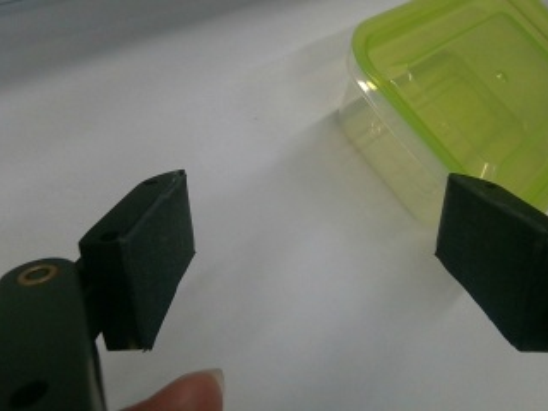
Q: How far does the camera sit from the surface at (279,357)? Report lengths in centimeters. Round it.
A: Approx. 15 cm
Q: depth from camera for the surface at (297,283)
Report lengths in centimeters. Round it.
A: Approx. 16 cm
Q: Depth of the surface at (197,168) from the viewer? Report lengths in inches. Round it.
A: Approx. 7 in
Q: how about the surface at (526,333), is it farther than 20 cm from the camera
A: No
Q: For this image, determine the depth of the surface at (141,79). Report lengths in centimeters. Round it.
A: Approx. 18 cm
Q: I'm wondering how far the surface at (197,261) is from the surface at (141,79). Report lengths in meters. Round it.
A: Approx. 0.09 m
